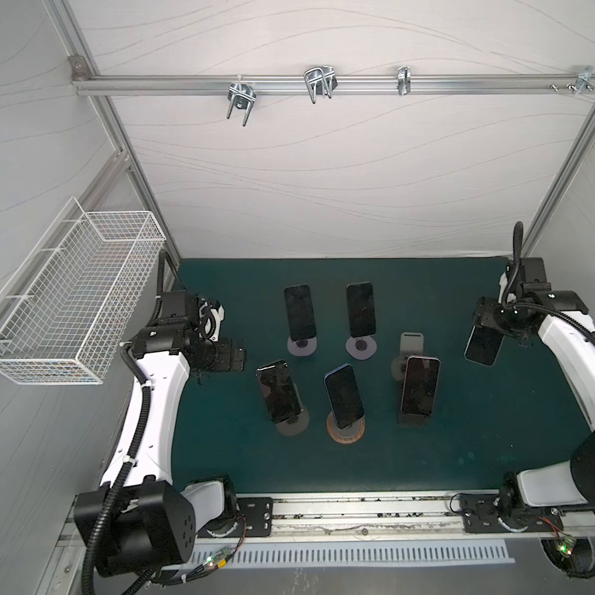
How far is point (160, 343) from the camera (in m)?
0.528
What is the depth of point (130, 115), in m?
0.901
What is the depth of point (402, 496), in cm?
79.1
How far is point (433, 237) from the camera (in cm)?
121.4
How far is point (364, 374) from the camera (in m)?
0.987
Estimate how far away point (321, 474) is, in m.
0.792
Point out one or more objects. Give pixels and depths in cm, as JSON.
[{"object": "blue edged phone", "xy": [341, 387], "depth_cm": 79.1}, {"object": "purple round phone stand", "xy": [361, 348], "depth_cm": 102.3}, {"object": "dark grey round stand", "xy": [296, 425], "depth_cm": 87.9}, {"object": "right metal bracket", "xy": [584, 80], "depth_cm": 78.7}, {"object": "back left black phone", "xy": [300, 315], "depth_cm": 96.0}, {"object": "white wire basket", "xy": [69, 311], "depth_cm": 70.4}]
